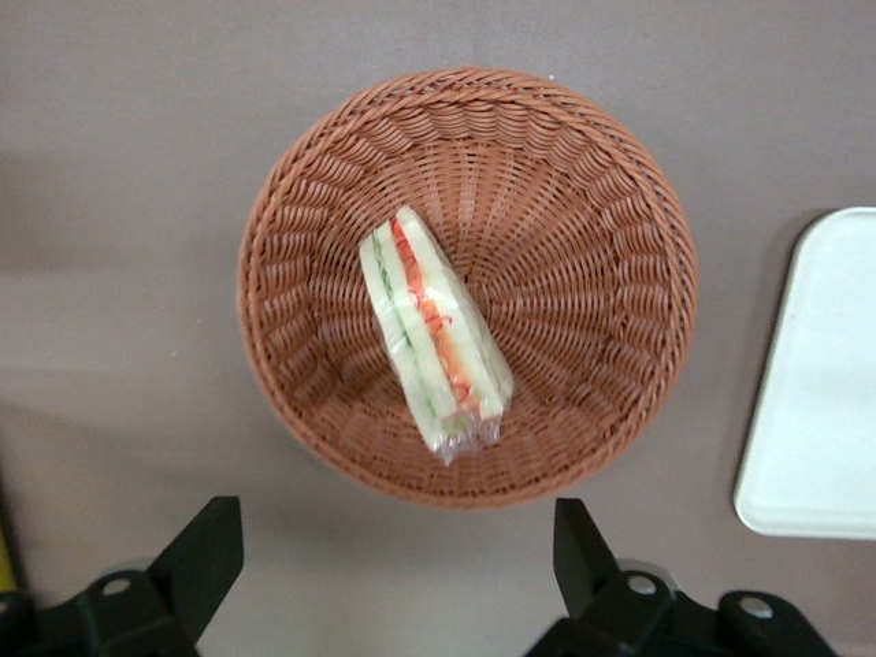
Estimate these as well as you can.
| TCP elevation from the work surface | 243 millimetres |
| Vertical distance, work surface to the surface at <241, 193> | 0 millimetres |
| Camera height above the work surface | 380 millimetres |
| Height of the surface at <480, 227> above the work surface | 21 millimetres |
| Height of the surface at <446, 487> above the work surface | 45 millimetres |
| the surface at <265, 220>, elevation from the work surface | 60 millimetres |
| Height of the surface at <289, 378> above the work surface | 43 millimetres |
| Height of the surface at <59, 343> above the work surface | 0 millimetres |
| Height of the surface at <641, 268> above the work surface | 34 millimetres |
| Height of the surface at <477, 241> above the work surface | 22 millimetres |
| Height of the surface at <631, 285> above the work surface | 24 millimetres |
